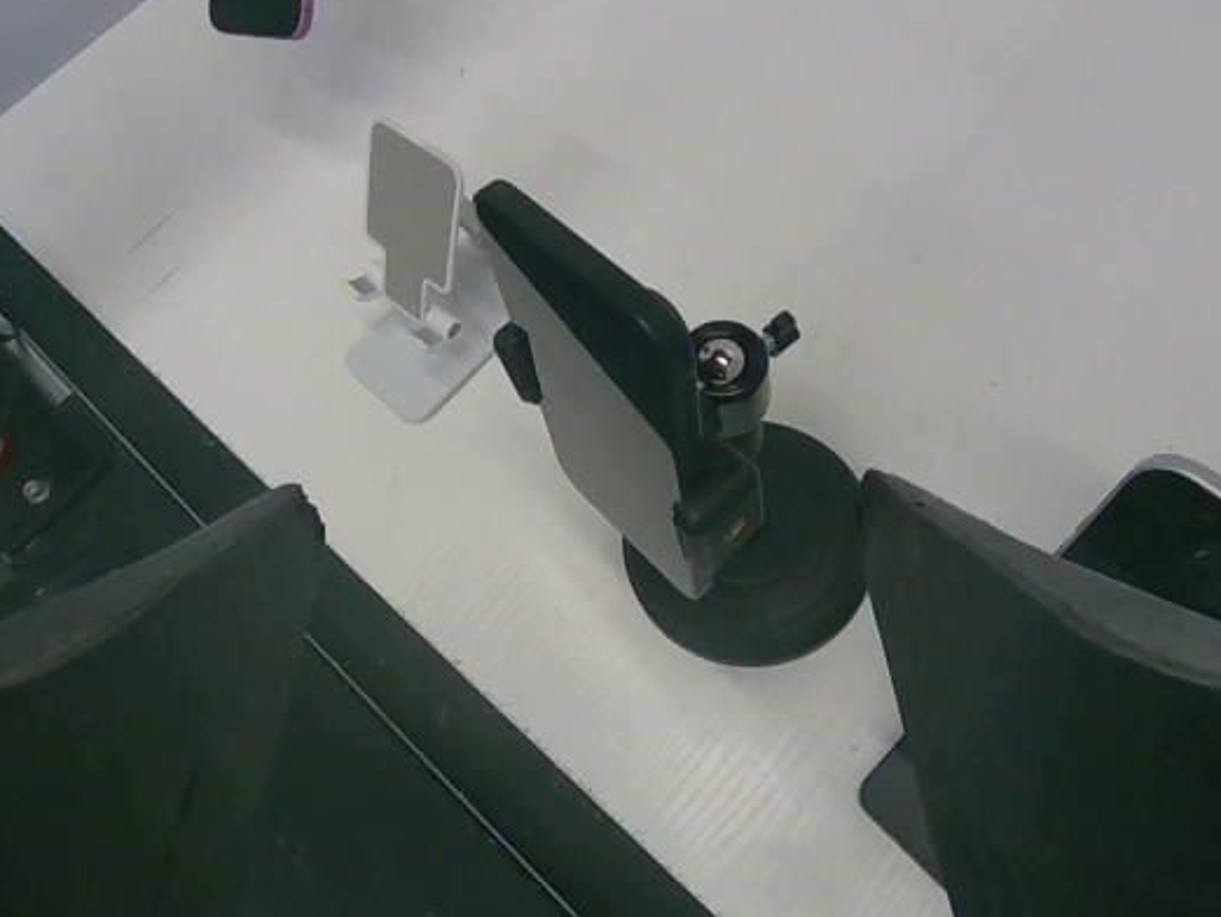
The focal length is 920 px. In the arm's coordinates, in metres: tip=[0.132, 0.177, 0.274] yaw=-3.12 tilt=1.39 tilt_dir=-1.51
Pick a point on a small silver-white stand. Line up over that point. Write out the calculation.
Small silver-white stand: at (429, 342)
Going straight down, the gripper lands at: (706, 738)
Error right in the picture ≈ -0.121 m
Error up in the picture ≈ 0.179 m
Picture right, in the arm's axes = (cos(yaw), sin(yaw)) = (cos(-3.12), sin(-3.12)) = (-1.000, -0.022)
Picture up, in the arm's axes = (-sin(yaw), cos(yaw)) = (0.022, -1.000)
Move = error right × picture right + error up × picture up = -0.121 × (-1.000, -0.022) + 0.179 × (0.022, -1.000) = (0.125, -0.176) m
New position = tip + move = (0.132, 0.177) + (0.125, -0.176) = (0.257, 0.001) m
Length of the move = √(0.125² + (-0.176)²) = 0.216 m
Lined up before moving (within 0.02 m)? 0.216 ≥ 0.02, so no
